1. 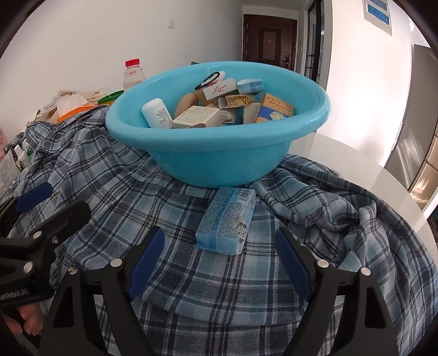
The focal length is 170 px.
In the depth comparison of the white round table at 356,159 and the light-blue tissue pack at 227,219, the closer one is the light-blue tissue pack.
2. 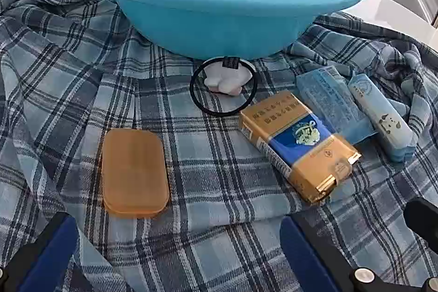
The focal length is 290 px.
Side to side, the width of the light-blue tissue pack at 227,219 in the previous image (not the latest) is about 0.045 m.
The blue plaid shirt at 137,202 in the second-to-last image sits 0.202 m from the camera.
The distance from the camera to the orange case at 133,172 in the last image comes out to 0.176 m.
